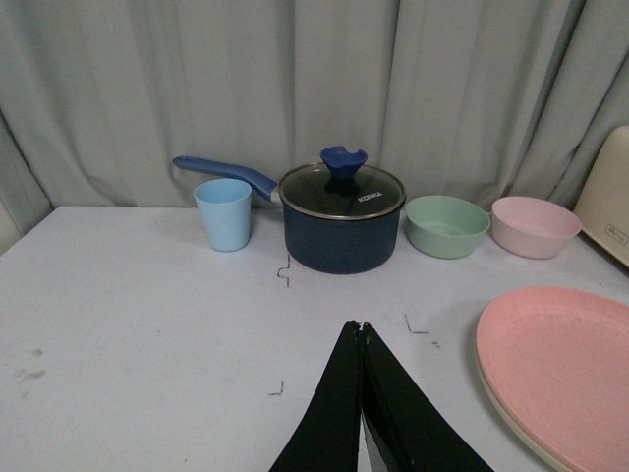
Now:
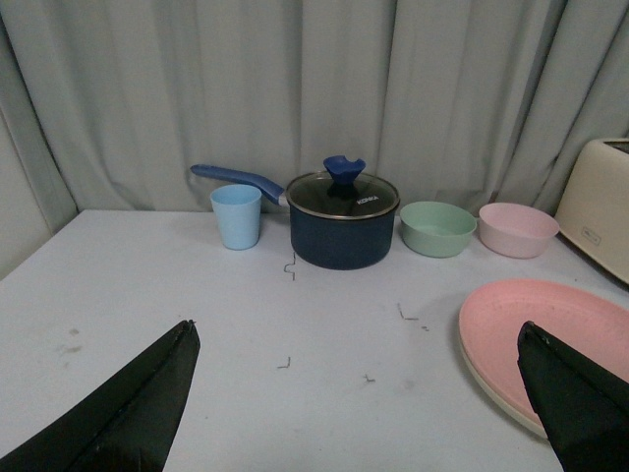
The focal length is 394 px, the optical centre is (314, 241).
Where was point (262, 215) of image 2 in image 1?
[254, 211]
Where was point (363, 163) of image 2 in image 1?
[364, 155]
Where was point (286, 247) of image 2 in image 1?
[280, 248]
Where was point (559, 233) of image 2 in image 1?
[581, 232]
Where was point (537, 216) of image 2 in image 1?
[556, 213]
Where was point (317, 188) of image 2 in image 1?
[314, 182]
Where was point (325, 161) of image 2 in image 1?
[322, 153]
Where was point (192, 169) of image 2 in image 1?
[175, 162]
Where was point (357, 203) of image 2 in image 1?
[358, 200]
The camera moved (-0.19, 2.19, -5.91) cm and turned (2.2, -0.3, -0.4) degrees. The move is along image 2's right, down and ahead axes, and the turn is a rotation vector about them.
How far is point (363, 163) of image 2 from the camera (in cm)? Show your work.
In image 1: (364, 155)
Lens distortion: small
Without the rotation = (364, 155) rotated by (-2.2, 0.3, 0.4) degrees = (366, 171)
Parallax in y = 171 - 163 = 8 px, too small to triangulate
Depth by eye ~ 56.9 cm
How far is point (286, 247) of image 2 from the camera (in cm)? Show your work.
In image 1: (280, 248)
Lens distortion: small
Without the rotation = (280, 248) rotated by (-2.2, 0.3, 0.4) degrees = (282, 263)
Parallax in y = 263 - 247 = 16 px
Pixels from centre = 263 - 241 = 22 px
Depth = (focal length * move down - pixels from centre * move ahead) / parallax = (394 * 2.19 - 22 * (-5.91)) / 16 = (862.86 - (-130.02)) / 16 = 992.88 / 16 = 62.1 cm
